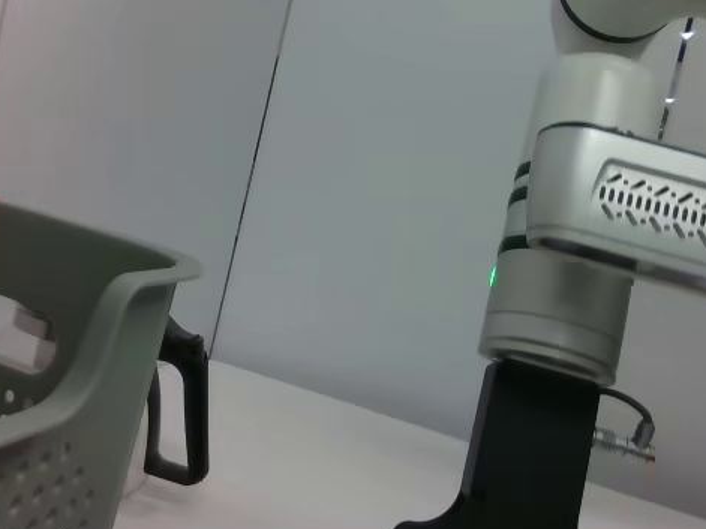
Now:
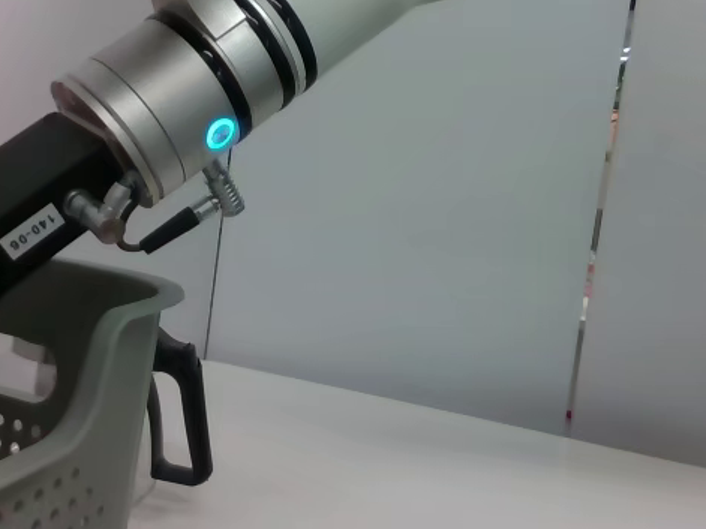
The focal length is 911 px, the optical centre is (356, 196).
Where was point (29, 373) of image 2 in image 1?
[29, 348]
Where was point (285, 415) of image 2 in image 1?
[288, 423]
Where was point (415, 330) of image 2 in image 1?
[430, 350]
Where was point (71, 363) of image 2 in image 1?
[73, 334]
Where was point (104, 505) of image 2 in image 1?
[92, 490]
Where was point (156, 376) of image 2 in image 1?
[160, 367]
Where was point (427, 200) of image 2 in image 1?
[456, 216]
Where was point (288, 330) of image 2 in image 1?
[299, 336]
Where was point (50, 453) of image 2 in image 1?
[38, 421]
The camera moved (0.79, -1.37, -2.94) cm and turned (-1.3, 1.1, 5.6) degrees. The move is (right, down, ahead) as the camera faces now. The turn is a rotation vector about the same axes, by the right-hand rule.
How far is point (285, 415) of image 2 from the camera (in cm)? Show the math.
In image 1: (288, 423)
Lens distortion: small
With the camera's turn undone = (288, 423) rotated by (1.3, -1.1, -5.6) degrees = (292, 408)
Parallax in x = 292 − 285 = 7 px, too small to triangulate
Depth ≈ 81.3 cm
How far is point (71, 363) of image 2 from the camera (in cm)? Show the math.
In image 1: (73, 334)
Lens distortion: small
With the camera's turn undone = (73, 334) rotated by (1.3, -1.1, -5.6) degrees = (69, 342)
Parallax in y = 342 − 363 = -21 px
Pixels from centre = 342 − 196 = 146 px
Depth = (focal length × move down − pixels from centre × move ahead) / parallax = (911 × (-1.37) − 146 × (-2.94)) / (-21) = (-1248.07 − (-429.24)) / (-21) = -818.83 / (-21) = 39.0 cm
